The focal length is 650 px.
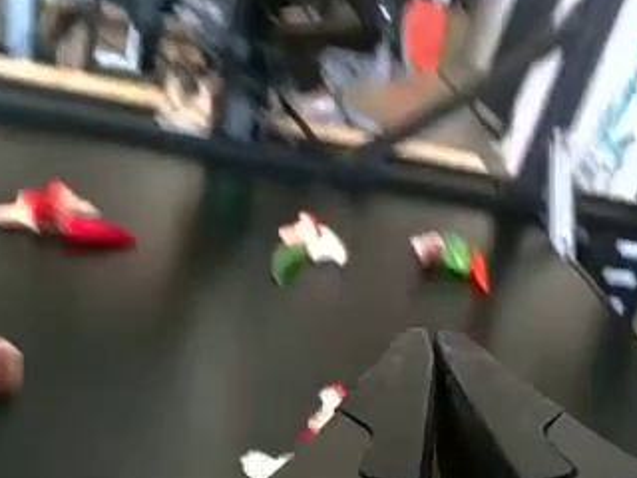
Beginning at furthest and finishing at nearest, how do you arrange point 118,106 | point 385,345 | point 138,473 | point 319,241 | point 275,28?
point 118,106
point 275,28
point 319,241
point 385,345
point 138,473

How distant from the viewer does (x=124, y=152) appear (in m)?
0.656

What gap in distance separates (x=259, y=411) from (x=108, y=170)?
0.323 m

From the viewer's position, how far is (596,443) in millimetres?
65

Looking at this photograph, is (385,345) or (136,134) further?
(136,134)

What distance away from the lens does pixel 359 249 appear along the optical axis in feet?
1.938

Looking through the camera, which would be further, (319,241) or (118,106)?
(118,106)

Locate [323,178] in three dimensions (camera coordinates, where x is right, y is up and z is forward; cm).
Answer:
(0.7, 6.7, 71.9)

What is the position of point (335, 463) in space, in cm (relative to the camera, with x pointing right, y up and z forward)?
(0.2, -2.2, 6.2)

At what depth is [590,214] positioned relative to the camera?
2.575 feet

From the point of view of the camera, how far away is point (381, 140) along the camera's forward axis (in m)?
0.749

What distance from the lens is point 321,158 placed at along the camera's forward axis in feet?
2.382

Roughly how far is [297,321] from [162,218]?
0.536 ft

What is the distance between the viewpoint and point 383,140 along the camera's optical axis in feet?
2.456

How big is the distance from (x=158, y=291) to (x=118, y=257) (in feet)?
0.159

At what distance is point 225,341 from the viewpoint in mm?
434

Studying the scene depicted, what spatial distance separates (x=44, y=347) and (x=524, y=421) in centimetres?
37.3

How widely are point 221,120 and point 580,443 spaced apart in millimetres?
674

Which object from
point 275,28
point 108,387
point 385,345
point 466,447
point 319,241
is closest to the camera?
point 466,447

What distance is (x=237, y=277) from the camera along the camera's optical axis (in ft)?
1.660

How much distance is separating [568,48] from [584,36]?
0.020 metres

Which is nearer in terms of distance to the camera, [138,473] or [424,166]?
[138,473]

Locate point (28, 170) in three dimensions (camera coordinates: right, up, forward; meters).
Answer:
(-0.247, 0.059, 0.579)
